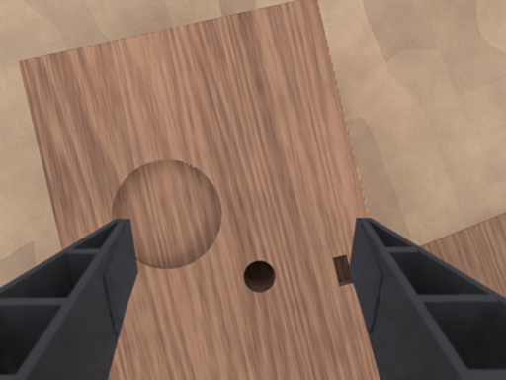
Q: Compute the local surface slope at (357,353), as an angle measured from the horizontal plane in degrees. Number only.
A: 0
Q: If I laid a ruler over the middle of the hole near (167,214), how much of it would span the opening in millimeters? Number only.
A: 40
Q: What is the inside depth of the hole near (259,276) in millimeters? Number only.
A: 22
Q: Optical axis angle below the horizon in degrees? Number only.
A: 88
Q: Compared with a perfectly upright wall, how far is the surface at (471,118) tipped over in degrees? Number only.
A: 90
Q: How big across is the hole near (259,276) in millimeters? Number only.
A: 12
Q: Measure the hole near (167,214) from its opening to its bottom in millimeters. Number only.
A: 4
